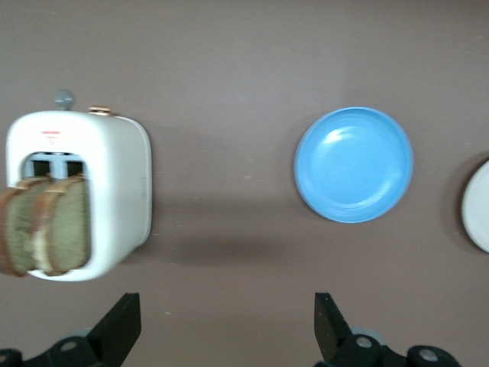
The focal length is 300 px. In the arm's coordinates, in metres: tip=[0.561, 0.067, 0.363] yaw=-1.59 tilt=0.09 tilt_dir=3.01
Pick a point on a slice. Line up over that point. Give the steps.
Slice: pixel (16, 199)
Where the gripper would land: (243, 185)
Error right in the image ≈ -0.240 m
Error up in the image ≈ 0.026 m, ignoring height (the point only appears below the landing spot because of the viewpoint)
Image right, in the arm's axes = (cos(yaw), sin(yaw)) = (cos(-1.59), sin(-1.59)) = (-0.019, -1.000)
Image up, in the arm's axes = (-sin(yaw), cos(yaw)) = (1.000, -0.019)
Move = error right × image right + error up × image up = -0.240 × (-0.019, -1.000) + 0.026 × (1.000, -0.019) = (0.031, 0.240) m
New position = tip + move = (0.561, 0.067) + (0.031, 0.240) = (0.592, 0.307) m
Length of the move = √(0.031² + 0.240²) = 0.242 m
Already lined up (within 0.02 m)? 0.242 ≥ 0.02, so no
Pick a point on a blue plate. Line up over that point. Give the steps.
Blue plate: pixel (354, 162)
Where the gripper would land: (243, 185)
Error right in the image ≈ 0.196 m
Error up in the image ≈ 0.038 m
Image right, in the arm's axes = (cos(yaw), sin(yaw)) = (cos(-1.59), sin(-1.59)) = (-0.019, -1.000)
Image up, in the arm's axes = (-sin(yaw), cos(yaw)) = (1.000, -0.019)
Move = error right × image right + error up × image up = 0.196 × (-0.019, -1.000) + 0.038 × (1.000, -0.019) = (0.034, -0.197) m
New position = tip + move = (0.561, 0.067) + (0.034, -0.197) = (0.595, -0.130) m
Length of the move = √(0.034² + (-0.197)²) = 0.200 m
Already lined up (within 0.02 m)? 0.200 ≥ 0.02, so no
